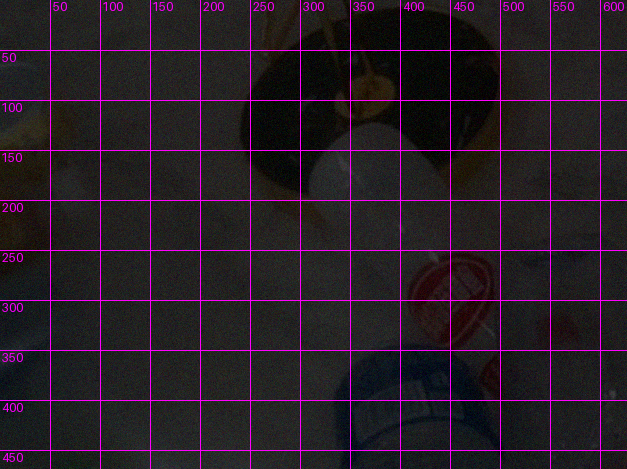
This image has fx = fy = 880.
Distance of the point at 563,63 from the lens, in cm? about 51.7 cm
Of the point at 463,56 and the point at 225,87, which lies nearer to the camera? the point at 463,56
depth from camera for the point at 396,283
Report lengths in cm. about 40.7 cm
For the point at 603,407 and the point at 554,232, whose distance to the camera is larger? the point at 554,232
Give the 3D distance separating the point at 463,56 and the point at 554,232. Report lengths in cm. about 12.2 cm
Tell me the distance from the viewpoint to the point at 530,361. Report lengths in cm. about 32.4 cm
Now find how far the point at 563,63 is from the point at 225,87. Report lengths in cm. about 21.2 cm
